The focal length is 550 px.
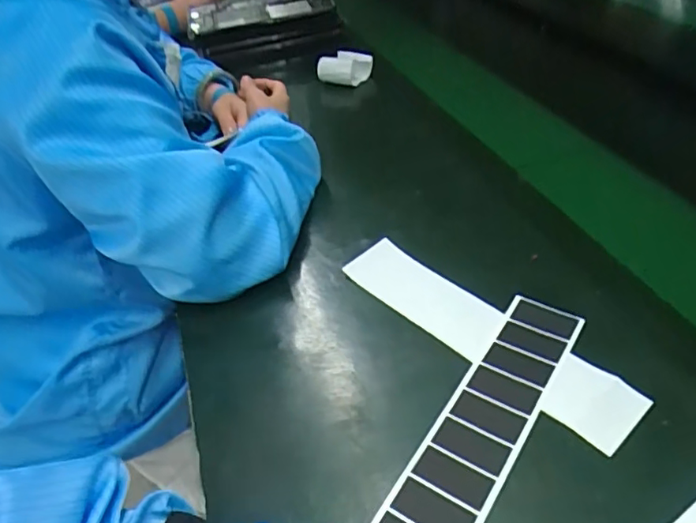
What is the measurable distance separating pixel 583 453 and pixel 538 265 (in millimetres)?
183

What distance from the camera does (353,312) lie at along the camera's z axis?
490 millimetres

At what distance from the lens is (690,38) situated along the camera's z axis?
1351 mm

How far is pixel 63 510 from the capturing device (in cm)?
26.0

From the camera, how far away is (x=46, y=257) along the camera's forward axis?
56.8cm

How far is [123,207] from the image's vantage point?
0.460m

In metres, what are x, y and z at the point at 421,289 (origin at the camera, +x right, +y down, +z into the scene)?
(0.067, 0.025, 0.502)

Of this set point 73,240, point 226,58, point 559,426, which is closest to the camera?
point 559,426

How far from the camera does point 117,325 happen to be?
0.653 metres

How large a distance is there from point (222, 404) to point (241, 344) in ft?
0.212

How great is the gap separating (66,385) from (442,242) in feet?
1.557

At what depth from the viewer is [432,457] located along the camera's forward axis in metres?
0.377

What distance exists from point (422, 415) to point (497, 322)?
109 millimetres

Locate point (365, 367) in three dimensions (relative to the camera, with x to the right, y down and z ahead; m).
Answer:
(0.014, 0.084, 0.439)

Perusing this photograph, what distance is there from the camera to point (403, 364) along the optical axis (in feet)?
1.447

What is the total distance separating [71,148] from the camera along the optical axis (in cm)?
46.2

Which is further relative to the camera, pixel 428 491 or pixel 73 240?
pixel 73 240

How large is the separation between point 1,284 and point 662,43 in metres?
1.580

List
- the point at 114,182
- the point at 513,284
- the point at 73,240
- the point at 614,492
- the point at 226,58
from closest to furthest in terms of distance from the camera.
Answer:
the point at 614,492 → the point at 114,182 → the point at 513,284 → the point at 73,240 → the point at 226,58

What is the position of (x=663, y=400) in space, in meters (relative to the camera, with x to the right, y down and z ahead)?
(0.221, 0.097, 0.388)

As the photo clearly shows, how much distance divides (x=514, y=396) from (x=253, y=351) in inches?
8.46

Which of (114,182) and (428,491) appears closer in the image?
(428,491)
